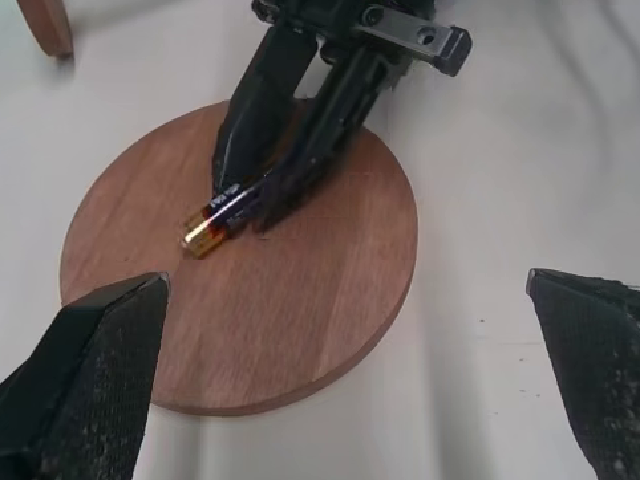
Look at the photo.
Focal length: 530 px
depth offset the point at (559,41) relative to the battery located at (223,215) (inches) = 2.3
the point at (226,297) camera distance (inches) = 7.6
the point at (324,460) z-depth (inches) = 6.7
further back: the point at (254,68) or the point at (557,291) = point at (254,68)
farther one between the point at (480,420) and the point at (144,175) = point at (144,175)
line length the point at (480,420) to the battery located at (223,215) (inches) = 4.6
